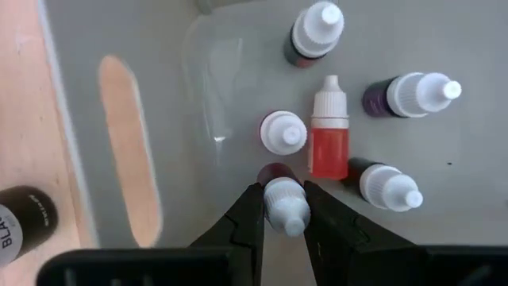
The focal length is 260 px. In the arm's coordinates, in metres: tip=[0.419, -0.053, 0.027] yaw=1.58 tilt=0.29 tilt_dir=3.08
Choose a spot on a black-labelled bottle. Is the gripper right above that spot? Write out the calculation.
Black-labelled bottle: at (19, 224)
Where the gripper would land: (279, 190)
Offset right in the image ≈ -0.118 m
Offset up in the image ≈ -0.017 m
Image right, in the arm's axes = (cos(yaw), sin(yaw)) = (cos(1.58), sin(1.58)) = (-0.009, 1.000)
Image up, in the arm's axes = (-sin(yaw), cos(yaw)) = (-1.000, -0.009)
Move = offset right × image right + offset up × image up = -0.118 × (-0.009, 1.000) + (-0.017) × (-1.000, -0.009) = (0.018, -0.118) m
New position = tip + move = (0.419, -0.053) + (0.018, -0.118) = (0.437, -0.171) m
Distance to move = √(0.018² + (-0.118)²) = 0.119 m
Lined up (within 0.02 m)? 0.119 ≥ 0.02, so no
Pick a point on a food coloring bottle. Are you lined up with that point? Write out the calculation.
Food coloring bottle: at (283, 198)
Where the gripper would land: (279, 190)
Offset right in the image ≈ -0.001 m
Offset up in the image ≈ 0.002 m
Image right, in the arm's axes = (cos(yaw), sin(yaw)) = (cos(1.58), sin(1.58)) = (-0.009, 1.000)
Image up, in the arm's axes = (-sin(yaw), cos(yaw)) = (-1.000, -0.009)
Move = offset right × image right + offset up × image up = -0.001 × (-0.009, 1.000) + 0.002 × (-1.000, -0.009) = (-0.002, -0.001) m
New position = tip + move = (0.419, -0.053) + (-0.002, -0.001) = (0.417, -0.054) m
Distance to move = √((-0.002)² + (-0.001)²) = 0.002 m
Lined up (within 0.02 m)? 0.002 < 0.02, so yes
